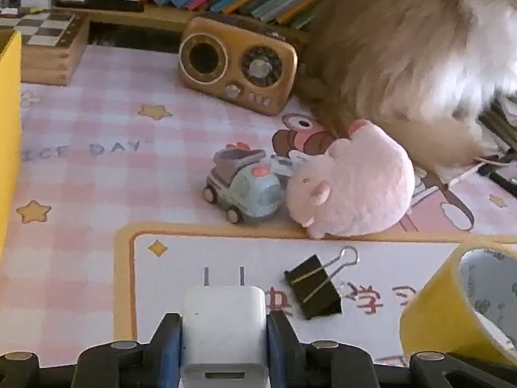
If this photo were rotated 180 degrees, would the long-haired cat end up right of centre? -> No.
Turning the picture a quarter turn clockwise, is the pink plush then above or below the toy car? -> Below.
If the black binder clip were pulled directly toward the long-haired cat, would it move to the left or right in the image? -> Right.
Scanning the image like a line of English text, which would you come to first, the pink plush or the toy car? -> The toy car.
Would shifting the white plug charger a little to the left in the picture bring it closer to the black binder clip there? -> No.
A robot must reject the incorrect claim about distance to the camera. Which does it reject: the black binder clip is nearer or the long-haired cat is nearer? -> The long-haired cat is nearer.
